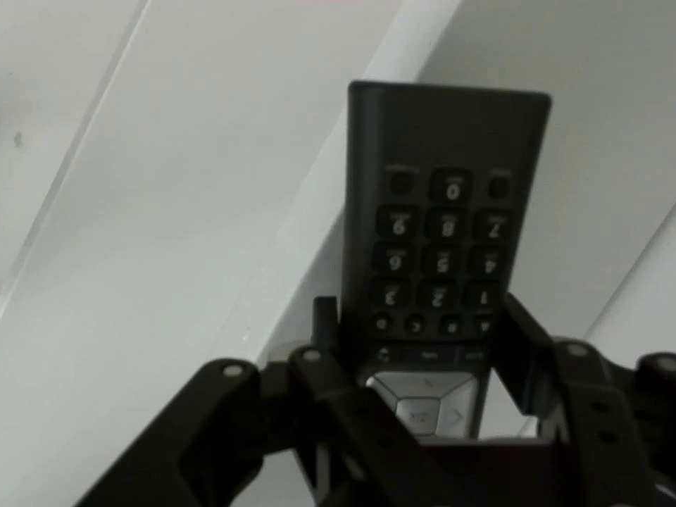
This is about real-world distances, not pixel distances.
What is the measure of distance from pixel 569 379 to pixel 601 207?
212 mm

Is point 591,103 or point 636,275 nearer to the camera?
point 591,103

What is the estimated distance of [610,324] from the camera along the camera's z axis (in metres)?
0.363

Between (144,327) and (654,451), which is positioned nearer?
(654,451)

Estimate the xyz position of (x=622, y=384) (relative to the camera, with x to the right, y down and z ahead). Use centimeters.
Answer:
(6.5, 3.0, 12.1)

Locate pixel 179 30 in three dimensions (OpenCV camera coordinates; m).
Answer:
(-0.117, -0.164, 0.378)

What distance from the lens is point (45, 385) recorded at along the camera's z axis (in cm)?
44.7

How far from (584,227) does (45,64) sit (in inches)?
28.47

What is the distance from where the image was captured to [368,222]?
0.418ft

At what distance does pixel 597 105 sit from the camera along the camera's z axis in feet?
0.781

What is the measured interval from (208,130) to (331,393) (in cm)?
36.1

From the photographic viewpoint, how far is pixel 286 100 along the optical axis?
1.488 ft

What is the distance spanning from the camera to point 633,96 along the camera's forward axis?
0.820ft

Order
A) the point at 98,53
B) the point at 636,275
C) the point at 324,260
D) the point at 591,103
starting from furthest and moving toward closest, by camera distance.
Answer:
the point at 98,53
the point at 636,275
the point at 591,103
the point at 324,260

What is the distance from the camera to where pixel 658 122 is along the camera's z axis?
276mm

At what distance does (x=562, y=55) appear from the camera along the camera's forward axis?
8.15 inches

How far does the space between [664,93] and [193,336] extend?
1.387ft

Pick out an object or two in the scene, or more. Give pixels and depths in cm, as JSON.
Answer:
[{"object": "remote", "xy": [446, 204], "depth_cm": 12.8}]
